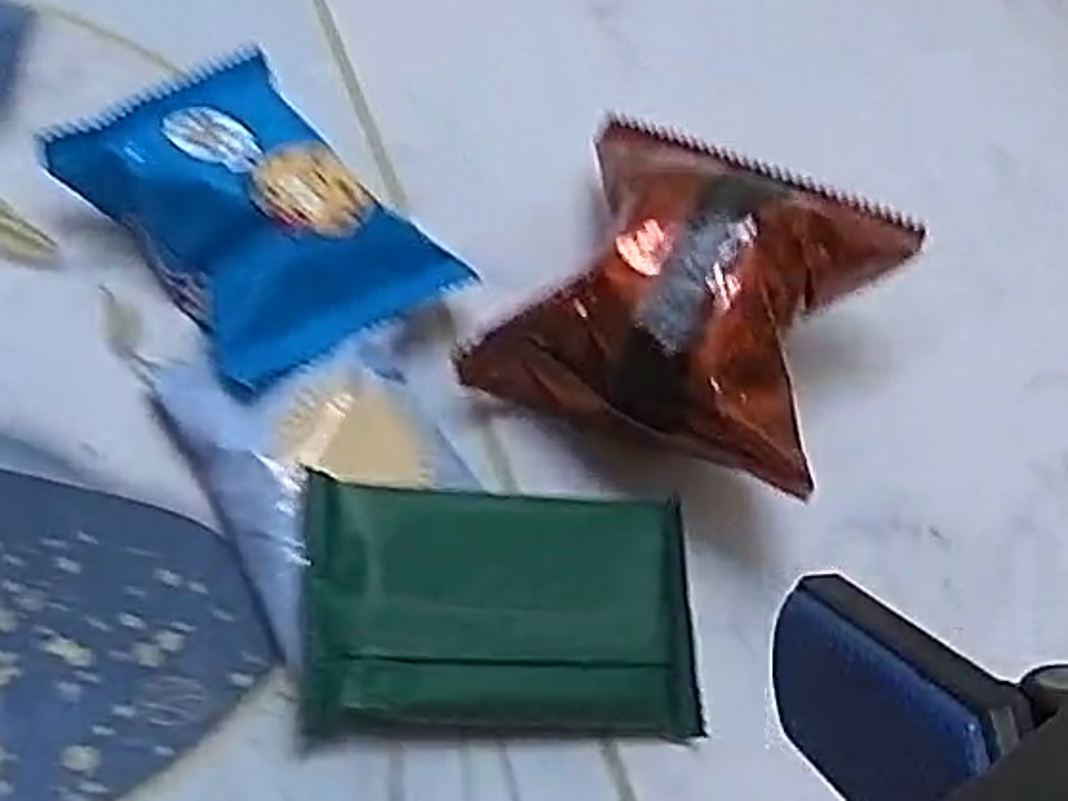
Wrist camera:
Input: Pulling the red-brown foil packet located at column 723, row 248 to centre it in the picture: is the leading edge its left or right side?
Output: left
Input: With y pointing up, when moving the mouse from the green packet located at column 449, row 611 to the blue packet located at column 237, row 197, is the vertical offset negative or positive?
Output: positive
Input: If the red-brown foil packet located at column 723, row 248 were shoved straight toward the green packet located at column 449, row 611, which way would it slide in the camera's view, right or left?
Output: left
Input: To tow the green packet located at column 449, row 611 over to the blue packet located at column 237, row 197, which way should the robot drag it, right or left?
Output: left
